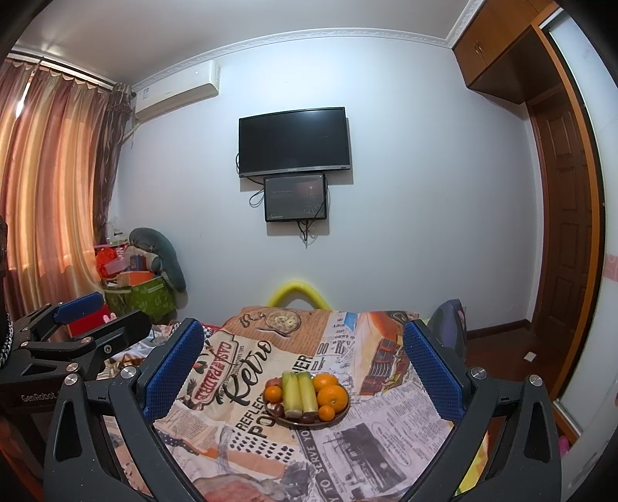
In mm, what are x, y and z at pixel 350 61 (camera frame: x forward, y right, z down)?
(1319, 365, -1450)

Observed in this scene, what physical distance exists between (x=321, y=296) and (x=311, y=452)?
51.00 inches

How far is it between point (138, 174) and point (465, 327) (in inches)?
112.87

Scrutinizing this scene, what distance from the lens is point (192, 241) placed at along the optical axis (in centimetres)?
167.3

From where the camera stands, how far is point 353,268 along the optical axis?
155.3 cm

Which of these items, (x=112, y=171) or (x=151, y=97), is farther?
(x=112, y=171)

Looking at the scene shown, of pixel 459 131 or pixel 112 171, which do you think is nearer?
pixel 459 131

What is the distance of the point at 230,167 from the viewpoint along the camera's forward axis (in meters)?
1.56

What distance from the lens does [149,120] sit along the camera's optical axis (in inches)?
62.66

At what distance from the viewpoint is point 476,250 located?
1.42 m

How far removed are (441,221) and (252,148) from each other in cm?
136.5

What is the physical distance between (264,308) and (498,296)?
182.2 centimetres

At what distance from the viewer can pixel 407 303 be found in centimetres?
154.0

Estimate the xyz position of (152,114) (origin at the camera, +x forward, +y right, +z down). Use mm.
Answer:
(1564, -1349, -1277)

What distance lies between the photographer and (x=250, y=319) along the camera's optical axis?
32.27 inches

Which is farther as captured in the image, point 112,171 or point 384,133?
point 112,171

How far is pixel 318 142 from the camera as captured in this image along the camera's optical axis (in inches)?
54.89

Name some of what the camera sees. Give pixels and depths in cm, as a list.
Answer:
- corn cobs (296, 394): 42.4 cm
